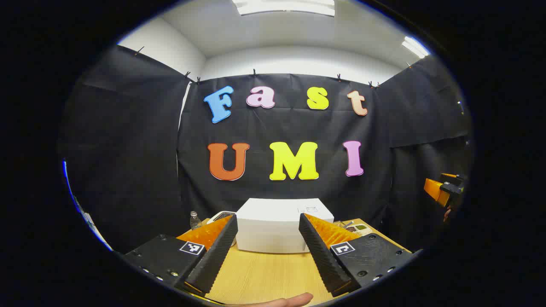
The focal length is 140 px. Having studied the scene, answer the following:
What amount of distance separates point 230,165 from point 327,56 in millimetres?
1646

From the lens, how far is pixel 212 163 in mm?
941

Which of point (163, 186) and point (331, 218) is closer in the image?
point (331, 218)

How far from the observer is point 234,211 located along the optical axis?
0.901 m

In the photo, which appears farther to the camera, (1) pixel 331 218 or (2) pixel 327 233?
(1) pixel 331 218

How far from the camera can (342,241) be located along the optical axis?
0.238ft

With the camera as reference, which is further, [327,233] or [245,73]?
[245,73]

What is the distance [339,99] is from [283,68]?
25.42 inches

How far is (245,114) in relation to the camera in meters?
0.996

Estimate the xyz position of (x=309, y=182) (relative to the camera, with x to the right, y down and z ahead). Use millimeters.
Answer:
(274, 227, 916)

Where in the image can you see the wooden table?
[264, 273]

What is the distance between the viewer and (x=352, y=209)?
0.835m

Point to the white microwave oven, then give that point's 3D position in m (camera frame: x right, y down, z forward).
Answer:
[277, 226], at (0.024, 0.302, 0.441)

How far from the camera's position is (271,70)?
108.0 cm

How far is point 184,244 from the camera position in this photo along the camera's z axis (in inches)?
2.39

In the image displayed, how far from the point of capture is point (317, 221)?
0.120m

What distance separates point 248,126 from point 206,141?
0.354 meters

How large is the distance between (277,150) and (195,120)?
731mm

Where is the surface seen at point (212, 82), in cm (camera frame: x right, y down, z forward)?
(-55.4, -76.5, 103.4)
